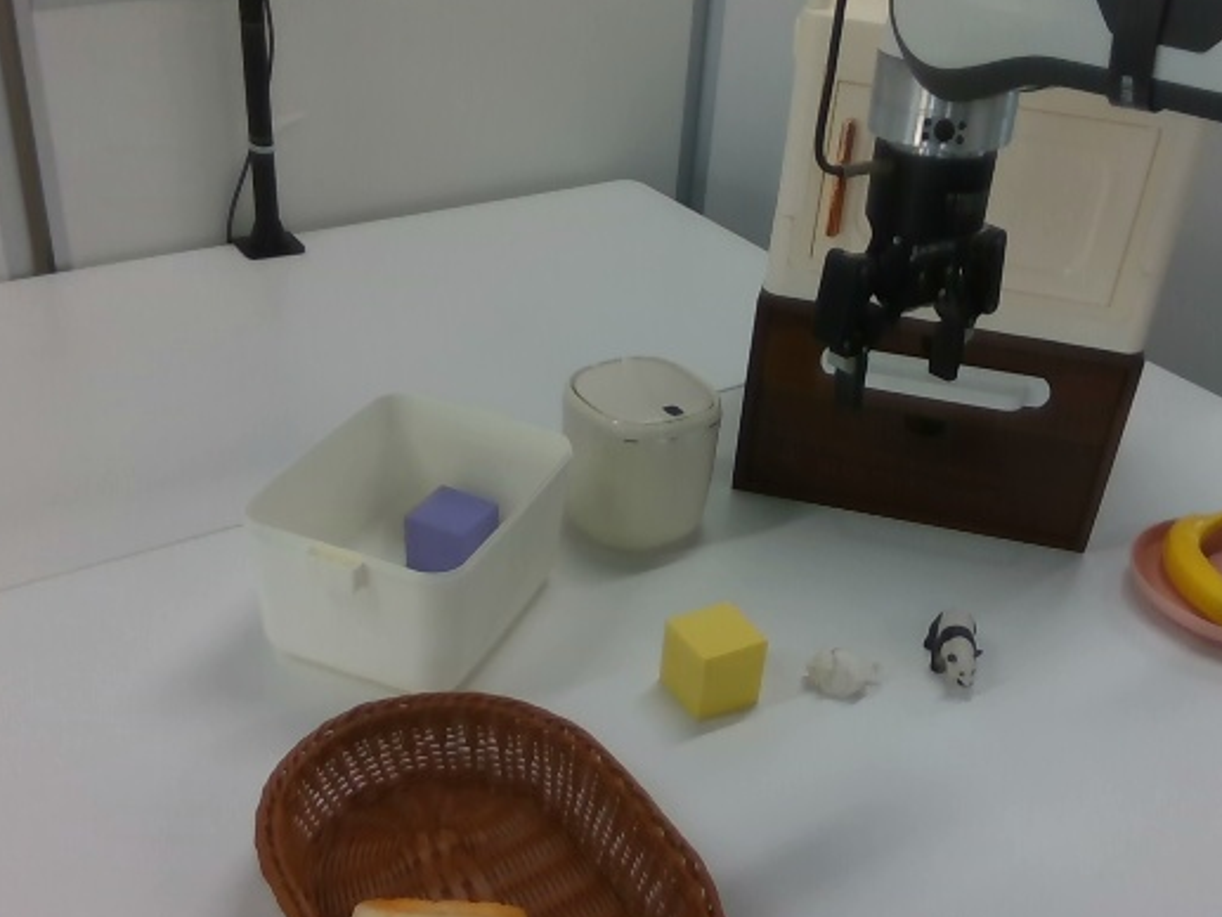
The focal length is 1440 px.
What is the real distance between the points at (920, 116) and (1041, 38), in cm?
16.5
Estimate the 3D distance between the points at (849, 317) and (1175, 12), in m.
0.295
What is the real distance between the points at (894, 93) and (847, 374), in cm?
17.5
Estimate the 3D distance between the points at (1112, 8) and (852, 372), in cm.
31.4
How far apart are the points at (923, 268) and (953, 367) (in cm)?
10.1
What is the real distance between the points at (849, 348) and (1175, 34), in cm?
31.3
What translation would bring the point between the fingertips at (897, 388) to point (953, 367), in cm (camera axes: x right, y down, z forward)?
4.0, -1.6, 1.1
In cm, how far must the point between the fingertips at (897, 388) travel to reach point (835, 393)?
5.5
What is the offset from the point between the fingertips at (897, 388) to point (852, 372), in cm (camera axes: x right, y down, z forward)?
-3.6, -0.6, -4.6
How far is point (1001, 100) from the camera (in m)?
0.836
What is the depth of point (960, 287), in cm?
93.3
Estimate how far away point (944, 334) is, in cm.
97.8
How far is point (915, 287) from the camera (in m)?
0.903
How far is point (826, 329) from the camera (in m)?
0.904
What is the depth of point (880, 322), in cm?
90.4
